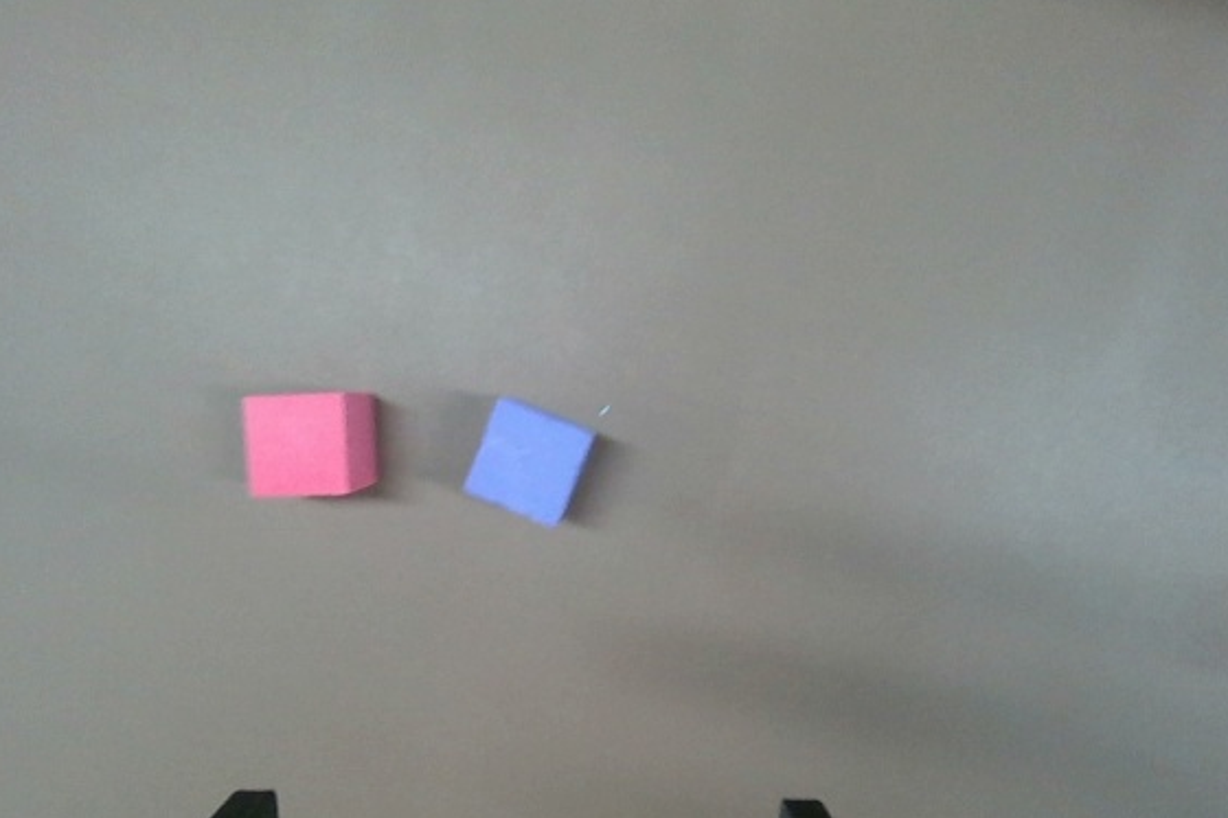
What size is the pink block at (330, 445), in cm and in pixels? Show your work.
True span ≈ 7.7 cm
Endpoints: (246, 445), (376, 445)
Apparent span = 376 - 246 = 130 px
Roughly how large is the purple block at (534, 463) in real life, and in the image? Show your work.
True span ≈ 6.0 cm
Endpoints: (482, 443), (577, 481)
Apparent span = √((577 - 482)² + (481 - 443)²) = 102 px
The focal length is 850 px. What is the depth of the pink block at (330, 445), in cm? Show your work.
Distance from the camera = focal length × true span / apparent span = 850 × 7.7 / 130 = 50.3 cm
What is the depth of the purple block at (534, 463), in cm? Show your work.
Distance from the camera = focal length × true span / apparent span = 850 × 6.0 / 102 = 50.0 cm
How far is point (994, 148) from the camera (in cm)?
51.2
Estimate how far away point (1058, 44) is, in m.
0.503
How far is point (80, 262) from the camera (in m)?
0.545
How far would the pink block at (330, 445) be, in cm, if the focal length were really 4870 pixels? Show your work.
Distance from the camera = focal length × true span / apparent span = 4870 × 7.7 / 130 = 288.5 cm
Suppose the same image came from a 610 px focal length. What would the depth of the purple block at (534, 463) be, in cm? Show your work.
Distance from the camera = focal length × true span / apparent span = 610 × 6.0 / 102 = 35.9 cm
